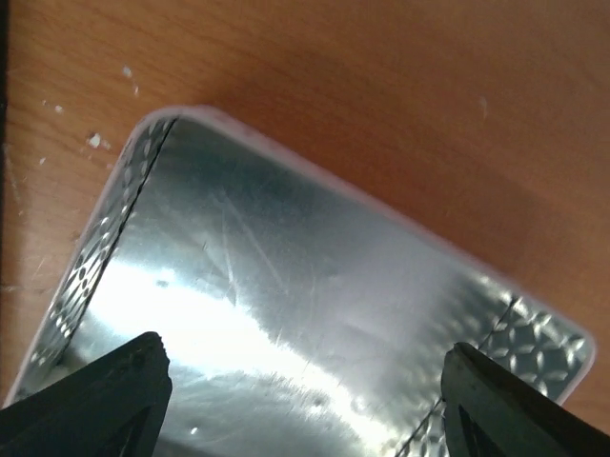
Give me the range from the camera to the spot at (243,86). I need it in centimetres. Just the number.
13.7
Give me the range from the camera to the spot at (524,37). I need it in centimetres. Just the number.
14.4
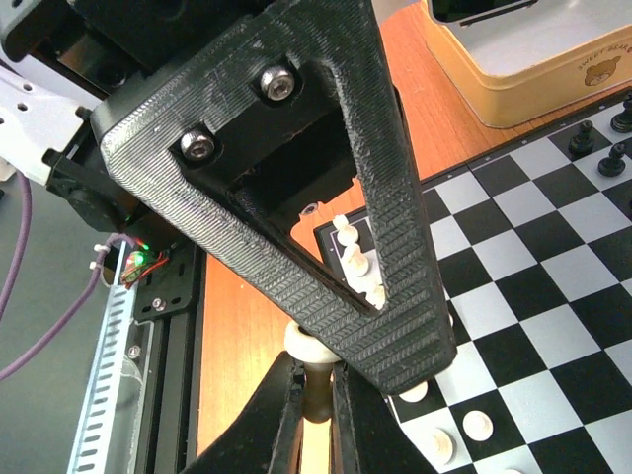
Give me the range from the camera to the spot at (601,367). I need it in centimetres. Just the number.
21.8
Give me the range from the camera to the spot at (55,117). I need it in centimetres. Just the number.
29.7
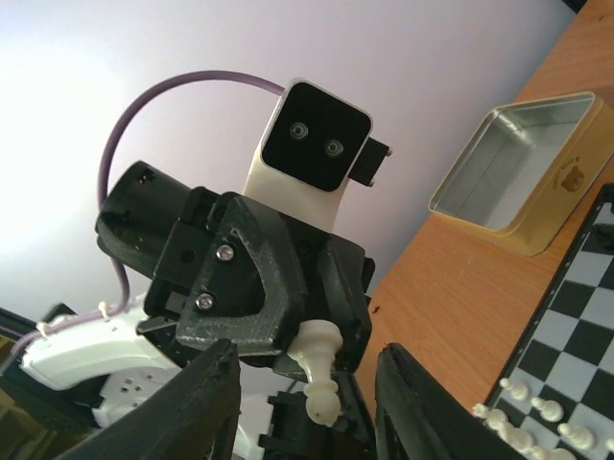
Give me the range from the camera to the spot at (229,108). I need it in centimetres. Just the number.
62.9
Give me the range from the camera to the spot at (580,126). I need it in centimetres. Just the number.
38.8
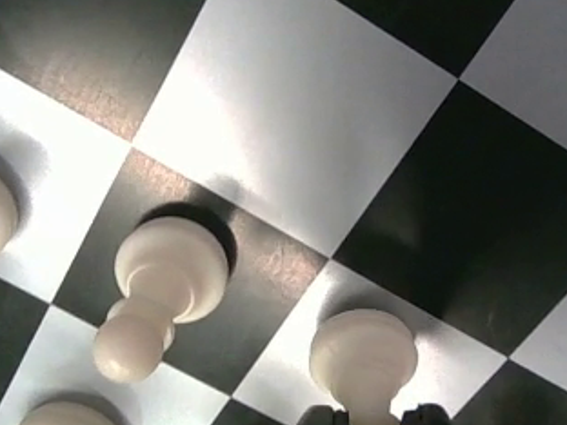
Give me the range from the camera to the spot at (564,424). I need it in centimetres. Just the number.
11.0
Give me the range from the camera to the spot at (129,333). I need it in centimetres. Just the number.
8.7
